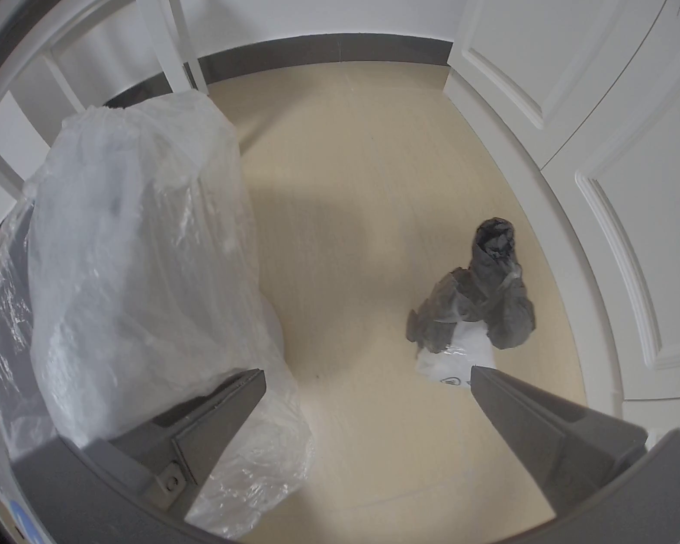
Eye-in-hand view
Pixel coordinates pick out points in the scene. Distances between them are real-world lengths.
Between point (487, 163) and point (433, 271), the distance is 301 millimetres.
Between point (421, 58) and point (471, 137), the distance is 424 millimetres.
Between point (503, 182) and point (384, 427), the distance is 486 millimetres.
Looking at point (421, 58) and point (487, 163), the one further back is point (421, 58).
